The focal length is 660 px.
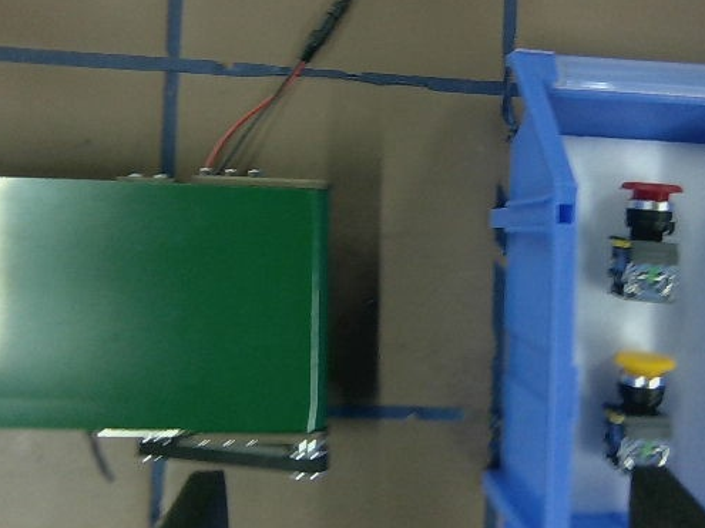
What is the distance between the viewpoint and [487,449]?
1.583ft

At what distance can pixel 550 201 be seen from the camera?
34.1 cm

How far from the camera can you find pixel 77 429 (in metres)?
0.40

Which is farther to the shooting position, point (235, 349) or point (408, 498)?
point (408, 498)

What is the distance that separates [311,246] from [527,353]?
150mm

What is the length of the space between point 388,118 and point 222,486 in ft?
1.18

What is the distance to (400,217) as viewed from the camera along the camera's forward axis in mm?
471

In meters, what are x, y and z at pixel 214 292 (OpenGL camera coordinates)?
(-0.083, -0.017, -0.401)

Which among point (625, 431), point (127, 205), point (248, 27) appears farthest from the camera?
point (248, 27)

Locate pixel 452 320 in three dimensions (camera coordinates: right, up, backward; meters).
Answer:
(0.072, -0.041, -0.476)

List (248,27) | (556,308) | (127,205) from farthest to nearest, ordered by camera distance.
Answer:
(248,27), (127,205), (556,308)

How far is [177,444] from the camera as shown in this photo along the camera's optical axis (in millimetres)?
421

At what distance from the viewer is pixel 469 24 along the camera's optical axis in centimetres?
46.6

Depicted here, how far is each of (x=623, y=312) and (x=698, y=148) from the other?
125 millimetres

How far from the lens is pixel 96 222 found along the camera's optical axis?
1.299ft

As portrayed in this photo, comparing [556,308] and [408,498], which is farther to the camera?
[408,498]

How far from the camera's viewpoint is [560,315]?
340 mm

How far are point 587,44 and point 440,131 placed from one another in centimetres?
12.5

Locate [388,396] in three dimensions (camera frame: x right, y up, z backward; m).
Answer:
(0.026, -0.095, -0.477)

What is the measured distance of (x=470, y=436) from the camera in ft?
1.58

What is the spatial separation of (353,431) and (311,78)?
25.3 centimetres

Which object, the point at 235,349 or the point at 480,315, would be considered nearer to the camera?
the point at 235,349

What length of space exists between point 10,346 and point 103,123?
0.16m
